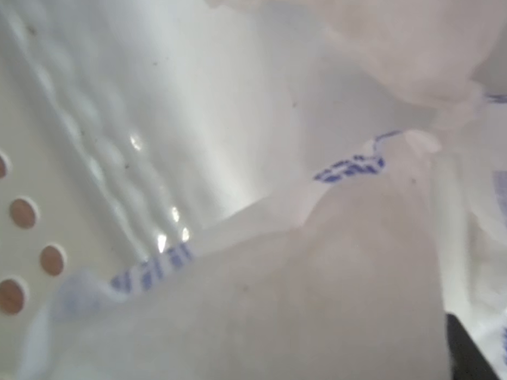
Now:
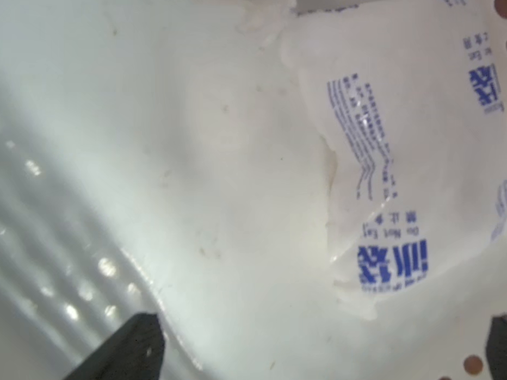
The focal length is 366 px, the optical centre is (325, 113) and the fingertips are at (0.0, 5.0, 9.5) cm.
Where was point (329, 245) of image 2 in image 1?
[472, 321]
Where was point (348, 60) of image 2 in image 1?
out of view
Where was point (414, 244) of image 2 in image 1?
out of view
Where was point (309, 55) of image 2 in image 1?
[483, 146]
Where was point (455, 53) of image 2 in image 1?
out of view
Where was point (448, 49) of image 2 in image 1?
out of view
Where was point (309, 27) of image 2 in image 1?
[486, 120]
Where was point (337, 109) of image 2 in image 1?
[501, 197]
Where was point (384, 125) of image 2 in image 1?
out of view
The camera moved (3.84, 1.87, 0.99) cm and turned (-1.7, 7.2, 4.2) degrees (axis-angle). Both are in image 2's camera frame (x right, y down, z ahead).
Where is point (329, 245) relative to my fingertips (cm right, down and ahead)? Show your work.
In image 1: (472, 321)
Lens distortion: small
Corrected for the turn = (472, 321) rotated by (1.7, -7.2, -4.2) degrees = (432, 289)
Parallax in x = 432 − 329 = 103 px
Pixels from centre = 432 − 325 = 107 px
Depth = (focal length × move right − pixels from centre × move ahead) / parallax = (366 × 3.84 − 107 × 0.99) / 103 = (1405.44 − 105.93) / 103 = 1299.51 / 103 = 12.6 cm
Right of the camera ≈ 0.1 cm
Down from the camera ≈ 4.2 cm
Offset = (right, down, depth) − fingertips = (0.1, 4.2, 12.6) − (0.0, 5.0, 9.5) = (0.1, -0.8, 3.1) cm
Would closing now pinch that exact spot? no
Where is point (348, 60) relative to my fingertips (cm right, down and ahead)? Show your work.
In image 1: out of view, so can't triangulate
Estimated depth ≈ 11.1 cm
Right of the camera = (x − centre x) × depth / focal length = (348 − 325) × 11.1 / 366 = 0.7 cm
Down from the camera = (y − centre y) × depth / focal length = (60 − 113) × 11.1 / 366 = -1.6 cm
Offset = (right, down, depth) − fingertips = (0.7, -1.6, 11.1) − (0.0, 5.0, 9.5) = (0.7, -6.6, 1.6) cm
Would closing now pinch that exact spot? no
